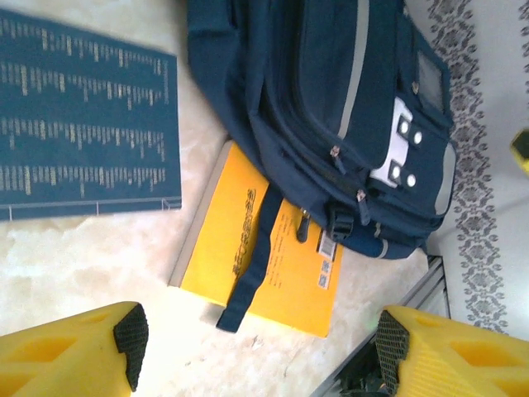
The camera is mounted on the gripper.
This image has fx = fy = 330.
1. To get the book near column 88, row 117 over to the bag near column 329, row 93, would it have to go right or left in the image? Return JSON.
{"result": "right"}
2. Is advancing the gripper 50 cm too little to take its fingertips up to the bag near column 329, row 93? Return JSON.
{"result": false}
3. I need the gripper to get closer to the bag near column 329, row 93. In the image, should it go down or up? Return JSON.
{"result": "up"}
